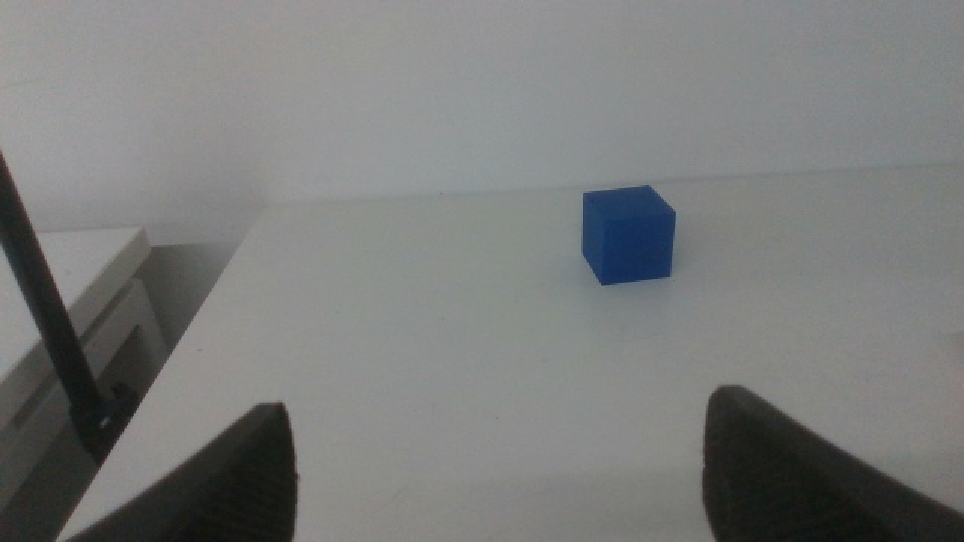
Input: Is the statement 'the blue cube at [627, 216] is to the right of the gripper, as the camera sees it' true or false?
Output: true
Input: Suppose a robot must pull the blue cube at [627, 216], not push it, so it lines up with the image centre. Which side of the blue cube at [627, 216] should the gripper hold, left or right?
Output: left
